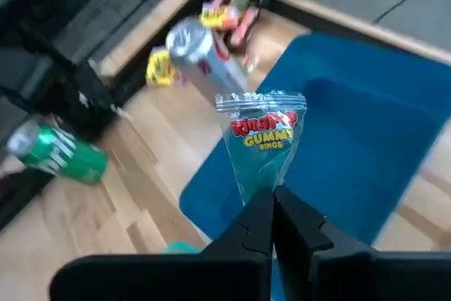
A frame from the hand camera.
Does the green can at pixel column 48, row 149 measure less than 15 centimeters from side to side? Yes
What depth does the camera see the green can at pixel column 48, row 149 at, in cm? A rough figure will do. 38 centimeters
